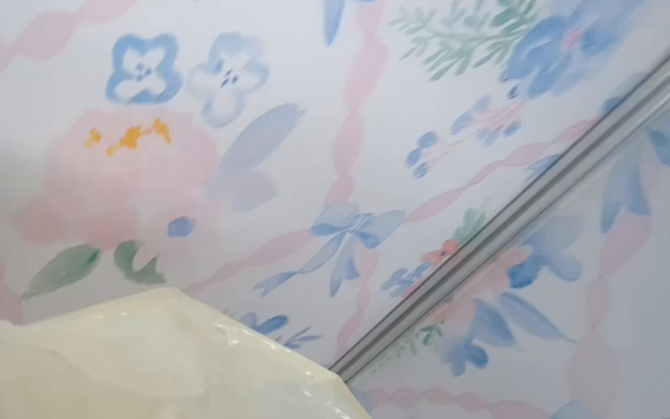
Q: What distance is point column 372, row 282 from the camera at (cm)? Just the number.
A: 78.4
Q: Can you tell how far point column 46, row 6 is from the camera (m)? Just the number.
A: 0.305
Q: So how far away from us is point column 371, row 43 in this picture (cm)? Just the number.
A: 48.7
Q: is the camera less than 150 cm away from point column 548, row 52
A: Yes.
